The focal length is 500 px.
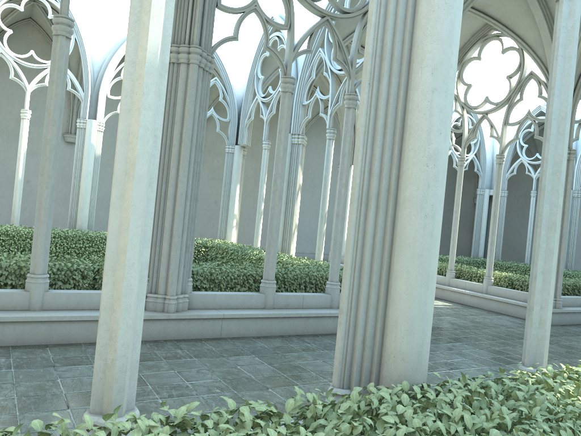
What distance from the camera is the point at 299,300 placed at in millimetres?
8295

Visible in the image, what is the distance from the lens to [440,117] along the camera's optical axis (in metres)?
2.96

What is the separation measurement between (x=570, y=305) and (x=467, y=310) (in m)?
2.50

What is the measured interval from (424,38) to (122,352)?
2.40 metres

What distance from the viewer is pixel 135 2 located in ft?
7.75

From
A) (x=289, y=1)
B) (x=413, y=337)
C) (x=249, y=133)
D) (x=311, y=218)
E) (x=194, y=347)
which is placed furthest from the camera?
(x=311, y=218)

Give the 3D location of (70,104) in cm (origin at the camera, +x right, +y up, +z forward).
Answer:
(-785, 406, 1796)

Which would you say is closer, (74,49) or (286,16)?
(286,16)

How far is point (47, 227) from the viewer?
6.35 m

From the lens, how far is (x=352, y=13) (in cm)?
864

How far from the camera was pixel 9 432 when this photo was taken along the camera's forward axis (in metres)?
1.87

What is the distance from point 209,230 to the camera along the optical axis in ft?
68.6

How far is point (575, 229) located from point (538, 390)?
63.9 feet

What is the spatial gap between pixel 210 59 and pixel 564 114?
192 inches

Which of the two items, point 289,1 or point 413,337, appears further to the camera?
point 289,1

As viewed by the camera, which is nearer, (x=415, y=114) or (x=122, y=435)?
(x=122, y=435)

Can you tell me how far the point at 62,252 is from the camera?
13.3m

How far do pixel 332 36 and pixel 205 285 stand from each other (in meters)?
4.67

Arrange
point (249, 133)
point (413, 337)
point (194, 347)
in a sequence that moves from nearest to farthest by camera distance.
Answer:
point (413, 337) < point (194, 347) < point (249, 133)

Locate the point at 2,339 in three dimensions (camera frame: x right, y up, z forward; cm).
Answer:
(-336, -141, 587)

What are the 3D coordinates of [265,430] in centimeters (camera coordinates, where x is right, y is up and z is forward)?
(-11, -92, 219)

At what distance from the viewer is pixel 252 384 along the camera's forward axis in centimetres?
539

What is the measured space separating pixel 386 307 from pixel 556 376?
1442 mm
